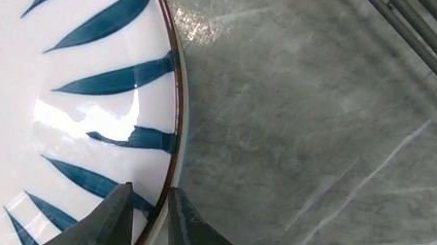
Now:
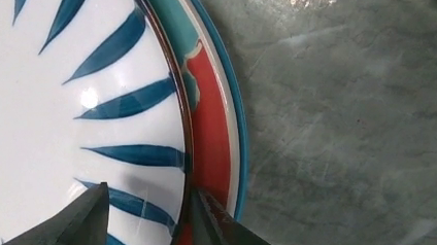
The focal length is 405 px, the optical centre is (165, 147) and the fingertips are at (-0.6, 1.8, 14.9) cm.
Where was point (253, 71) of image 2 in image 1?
[188, 45]
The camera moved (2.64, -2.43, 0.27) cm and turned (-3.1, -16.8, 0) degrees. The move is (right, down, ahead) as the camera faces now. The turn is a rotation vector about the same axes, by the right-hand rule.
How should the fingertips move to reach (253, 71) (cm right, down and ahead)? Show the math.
Same point in image 1: (188, 45)
Lens distortion: small
Without the rotation = (188, 45) rotated by (3.1, 16.8, 0) degrees = (314, 14)
Disparity in x = 314 - 253 = 61 px
Pixels from centre = 314 - 165 = 149 px
Depth = (focal length × move right - pixels from centre × move ahead) / disparity = (405 × 2.64 - 149 × 0.27) / 61 = (1069.2 - 40.23) / 61 = 1028.97 / 61 = 16.9 cm
Right of the camera = (x - centre x) × depth / focal length = (253 - 165) × 16.9 / 405 = 3.7 cm
Down from the camera = (y - centre y) × depth / focal length = (71 - 147) × 16.9 / 405 = -3.2 cm
From the fingertips = (right, down, depth) - fingertips = (3.7, -3.2, 16.9) - (-0.6, 1.8, 14.9) = (4.3, -5.0, 2.0) cm
Between the fingers? no
